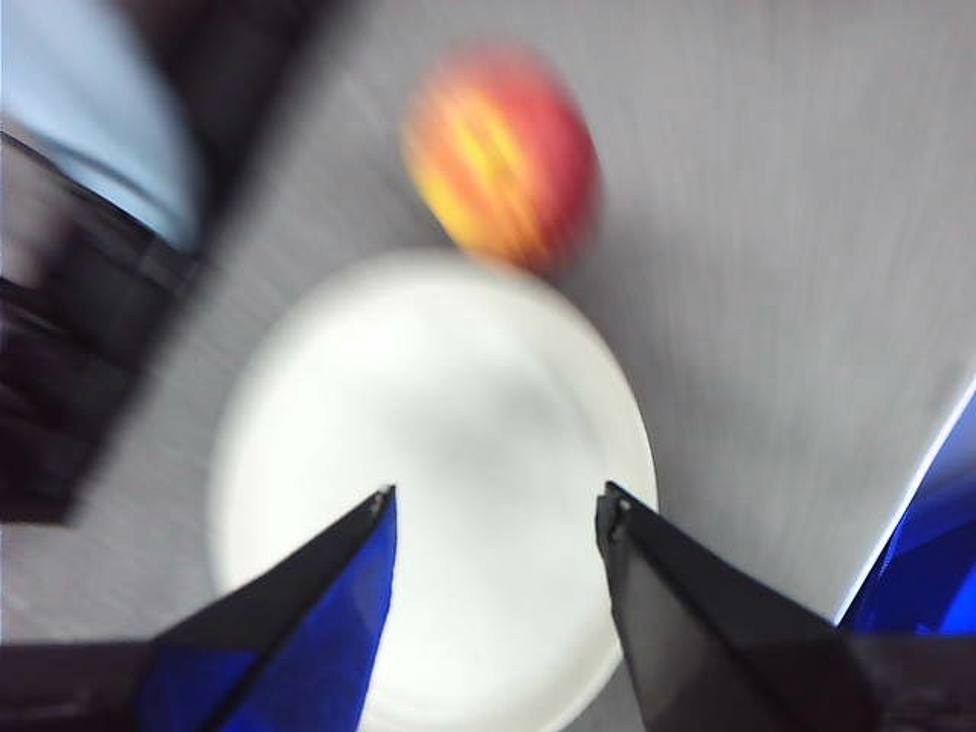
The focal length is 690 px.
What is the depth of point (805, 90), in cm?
28.6
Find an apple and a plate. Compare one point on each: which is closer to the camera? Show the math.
Apple: at (502, 153), depth ≈ 25.7 cm
Plate: at (435, 459), depth ≈ 31.5 cm
Comparison: 25.7 < 31.5
Answer: apple
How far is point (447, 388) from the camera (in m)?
0.318
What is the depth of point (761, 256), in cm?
28.2
